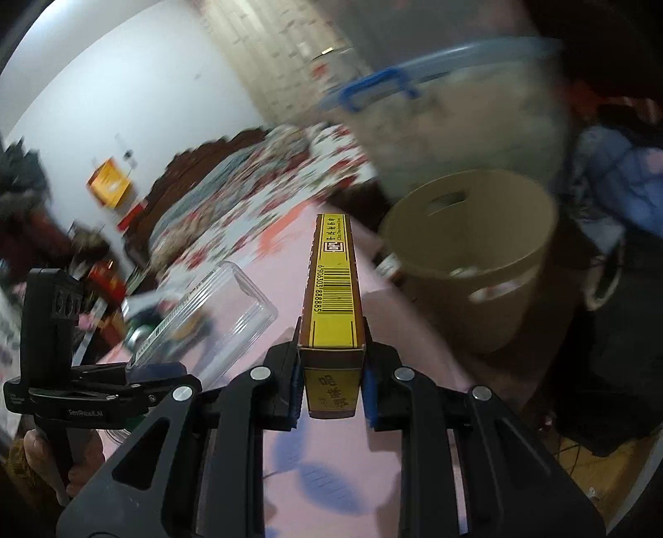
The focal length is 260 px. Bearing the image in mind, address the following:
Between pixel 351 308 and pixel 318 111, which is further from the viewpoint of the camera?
pixel 318 111

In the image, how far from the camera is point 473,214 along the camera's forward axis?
34.0 cm

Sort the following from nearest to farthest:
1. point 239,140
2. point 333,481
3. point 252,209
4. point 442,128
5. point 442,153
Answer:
1. point 333,481
2. point 442,128
3. point 442,153
4. point 252,209
5. point 239,140

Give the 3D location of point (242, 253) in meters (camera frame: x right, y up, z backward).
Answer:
(-0.190, 0.029, -0.524)

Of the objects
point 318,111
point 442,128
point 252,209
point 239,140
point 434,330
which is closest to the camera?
point 434,330

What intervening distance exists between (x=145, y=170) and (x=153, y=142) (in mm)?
272

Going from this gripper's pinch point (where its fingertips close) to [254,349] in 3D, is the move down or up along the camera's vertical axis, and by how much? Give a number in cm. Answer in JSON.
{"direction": "down", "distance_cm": 4.9}

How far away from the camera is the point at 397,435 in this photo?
12.1cm

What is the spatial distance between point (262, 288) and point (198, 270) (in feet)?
2.15

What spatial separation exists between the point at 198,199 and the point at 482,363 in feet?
6.87

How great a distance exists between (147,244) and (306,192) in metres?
1.97

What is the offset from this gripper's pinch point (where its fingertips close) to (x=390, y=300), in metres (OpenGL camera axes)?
(0.047, 0.009, -0.071)

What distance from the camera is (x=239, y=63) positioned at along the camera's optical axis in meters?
1.70

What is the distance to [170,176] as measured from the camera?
191.2 centimetres

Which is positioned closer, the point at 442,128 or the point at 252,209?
the point at 442,128

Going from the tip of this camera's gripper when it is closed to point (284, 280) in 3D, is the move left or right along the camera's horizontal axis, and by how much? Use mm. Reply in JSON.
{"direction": "left", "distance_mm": 61}

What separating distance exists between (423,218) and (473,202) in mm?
83

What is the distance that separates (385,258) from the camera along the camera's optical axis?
576 mm

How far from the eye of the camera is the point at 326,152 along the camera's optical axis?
4.225 ft

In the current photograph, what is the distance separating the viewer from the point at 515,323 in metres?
0.27

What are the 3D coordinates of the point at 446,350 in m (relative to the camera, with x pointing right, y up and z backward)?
(0.072, -0.053, -0.143)

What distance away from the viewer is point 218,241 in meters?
1.02

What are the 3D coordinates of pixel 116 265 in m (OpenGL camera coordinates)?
(-2.046, 0.013, -1.789)

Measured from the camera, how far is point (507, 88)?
0.633 feet

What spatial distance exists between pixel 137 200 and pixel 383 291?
8.351ft

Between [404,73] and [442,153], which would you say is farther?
[442,153]

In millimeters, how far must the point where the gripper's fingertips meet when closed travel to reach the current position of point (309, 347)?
45
